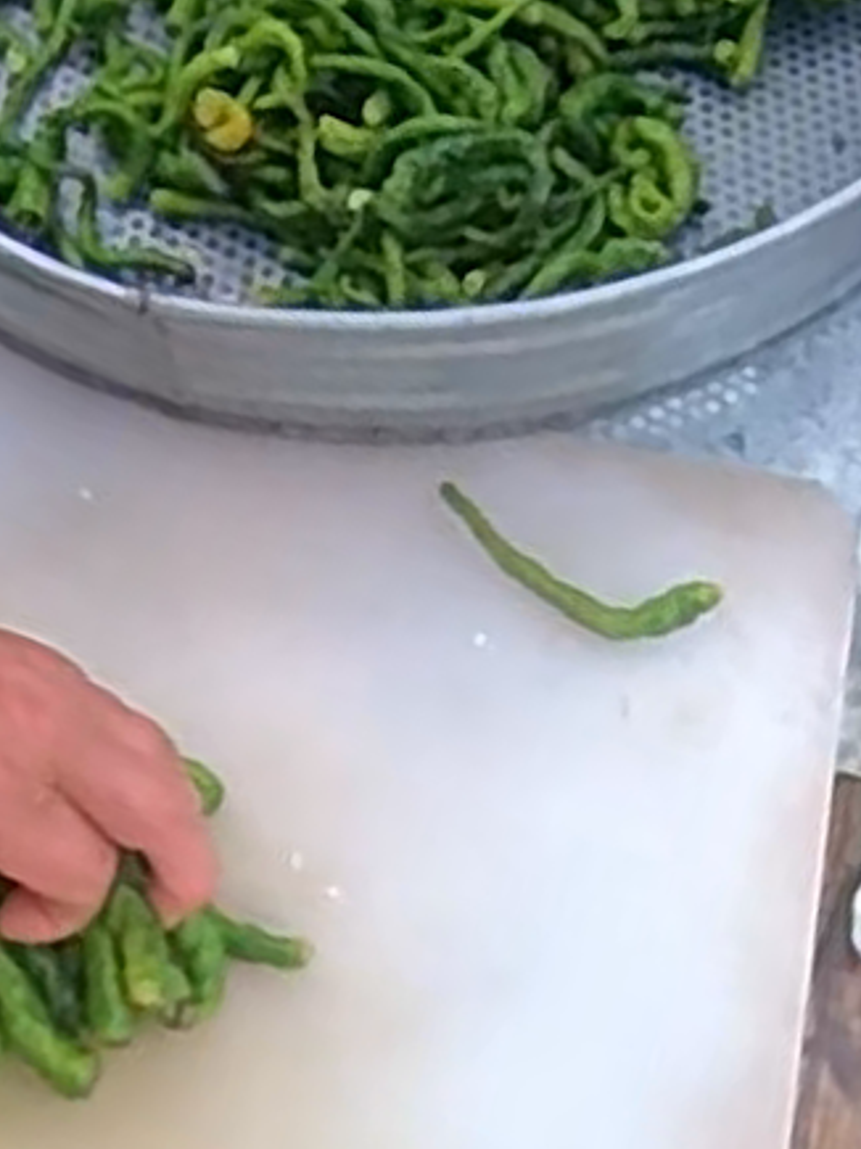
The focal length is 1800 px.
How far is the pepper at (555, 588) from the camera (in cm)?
57.7
